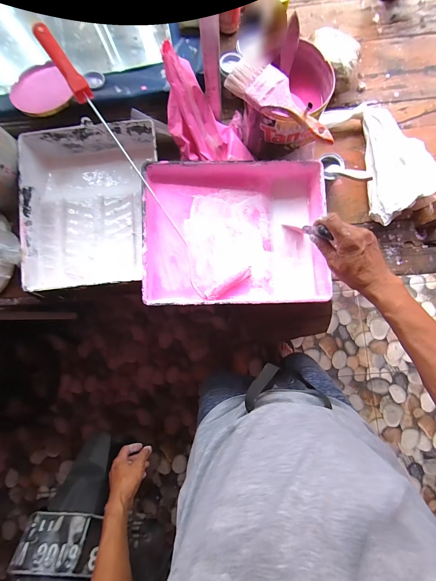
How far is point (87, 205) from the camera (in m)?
0.540
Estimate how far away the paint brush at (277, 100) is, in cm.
44.1
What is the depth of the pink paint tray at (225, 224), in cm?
53.4
